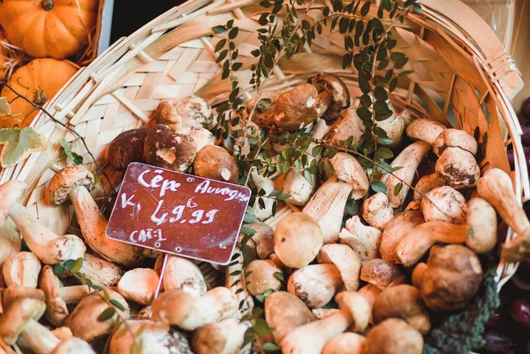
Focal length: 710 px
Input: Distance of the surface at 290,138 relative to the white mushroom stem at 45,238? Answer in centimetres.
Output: The white mushroom stem at 45,238 and the surface at 290,138 sit about 22.3 cm from each other.
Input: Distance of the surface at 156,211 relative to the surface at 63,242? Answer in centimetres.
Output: The surface at 63,242 and the surface at 156,211 sit about 8.0 cm from each other.
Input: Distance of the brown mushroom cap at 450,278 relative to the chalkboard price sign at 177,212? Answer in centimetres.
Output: The chalkboard price sign at 177,212 and the brown mushroom cap at 450,278 sit about 23.0 cm from each other.
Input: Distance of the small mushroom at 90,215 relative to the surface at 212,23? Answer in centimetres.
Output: The surface at 212,23 and the small mushroom at 90,215 sit about 21.0 cm from each other.
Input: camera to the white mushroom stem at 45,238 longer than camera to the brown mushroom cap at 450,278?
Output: Yes
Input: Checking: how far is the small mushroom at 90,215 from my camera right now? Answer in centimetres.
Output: In camera coordinates, the small mushroom at 90,215 has a depth of 60.9 cm.
